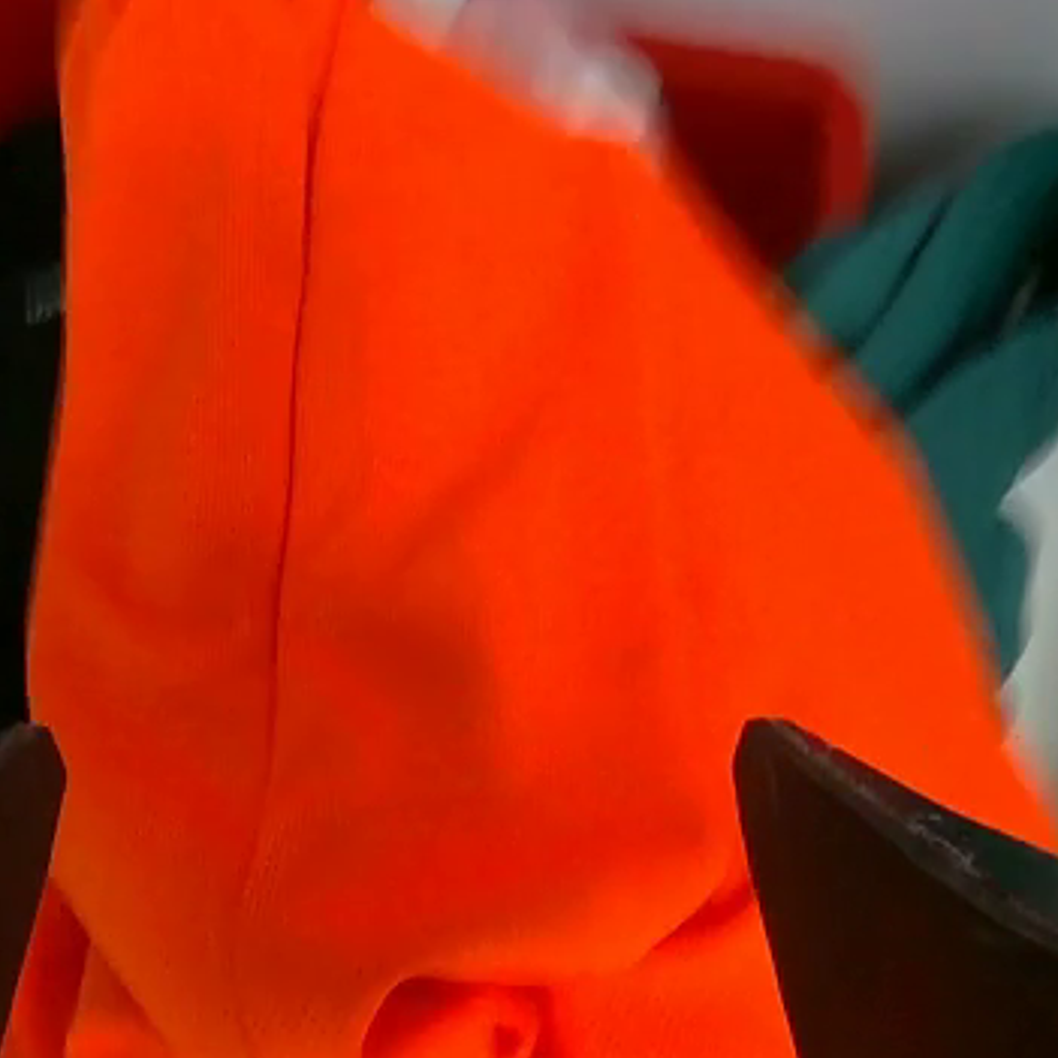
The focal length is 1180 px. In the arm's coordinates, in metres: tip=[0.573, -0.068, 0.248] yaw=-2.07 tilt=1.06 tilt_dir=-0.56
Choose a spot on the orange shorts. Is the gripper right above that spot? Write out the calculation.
Orange shorts: pixel (429, 718)
Going straight down, the gripper lands at: (365, 759)
Error right in the image ~ 0.010 m
Error up in the image ~ 0.007 m
Image right, in the arm's axes = (cos(yaw), sin(yaw)) = (cos(-2.07), sin(-2.07)) = (-0.479, -0.878)
Image up, in the arm's axes = (-sin(yaw), cos(yaw)) = (0.878, -0.479)
Move = error right * image right + error up * image up = 0.010 * (-0.479, -0.878) + 0.007 * (0.878, -0.479) = (0.001, -0.012) m
Target = tip + move = (0.573, -0.068) + (0.001, -0.012) = (0.574, -0.080) m
Length of the move = sqrt(0.001**2 + (-0.012)**2) = 0.012 m
Lined up (within 0.02 m)? 0.012 < 0.02, so yes
